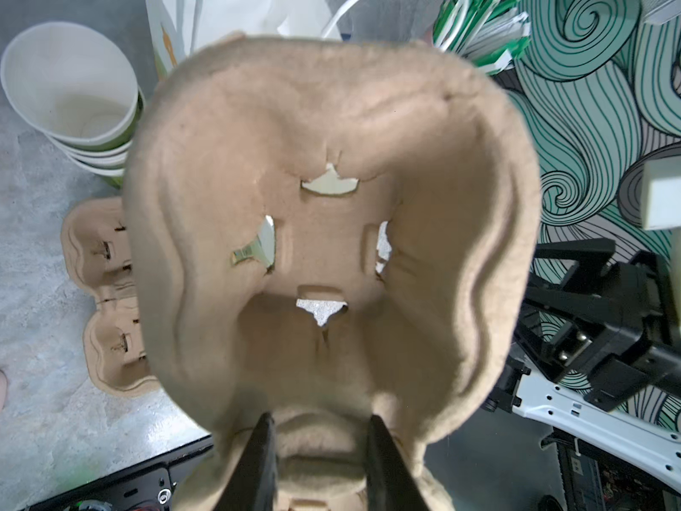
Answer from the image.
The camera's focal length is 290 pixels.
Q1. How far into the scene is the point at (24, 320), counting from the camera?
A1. 313 mm

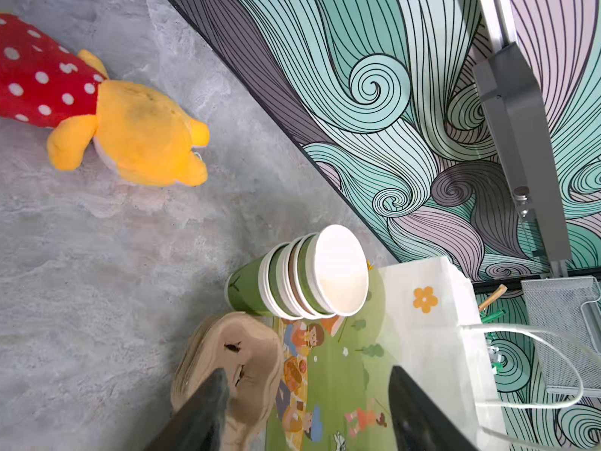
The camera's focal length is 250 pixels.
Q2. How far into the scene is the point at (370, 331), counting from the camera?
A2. 290 mm

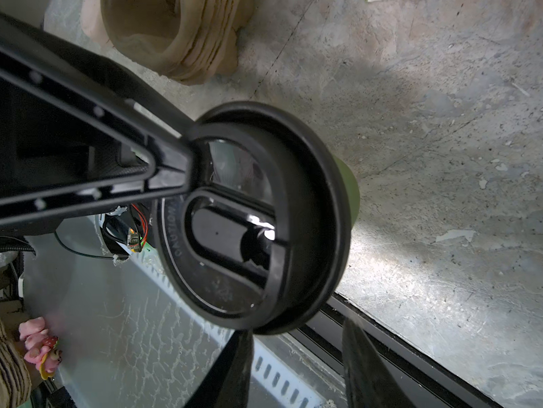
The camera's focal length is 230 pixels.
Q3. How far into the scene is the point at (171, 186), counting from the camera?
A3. 89 mm

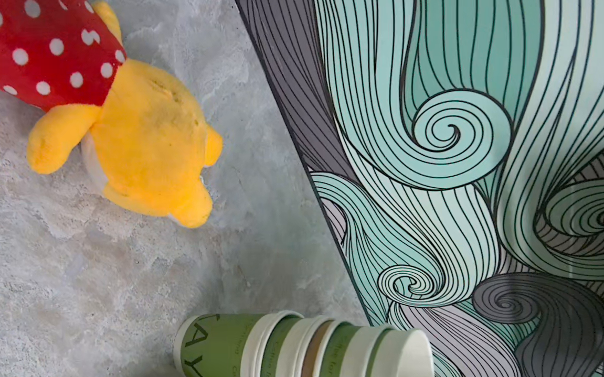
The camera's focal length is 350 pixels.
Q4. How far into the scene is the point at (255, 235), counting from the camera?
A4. 449 mm

